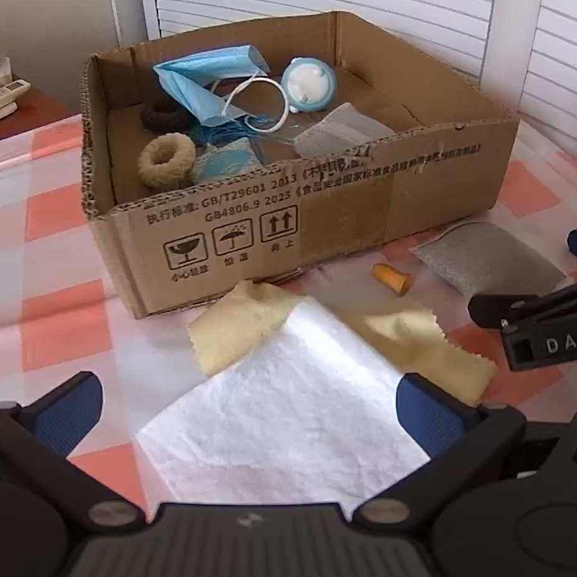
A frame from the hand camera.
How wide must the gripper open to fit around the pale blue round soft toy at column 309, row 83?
4 cm wide.
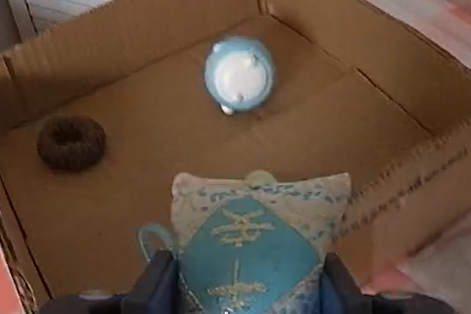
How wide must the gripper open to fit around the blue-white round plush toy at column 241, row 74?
5 cm wide.
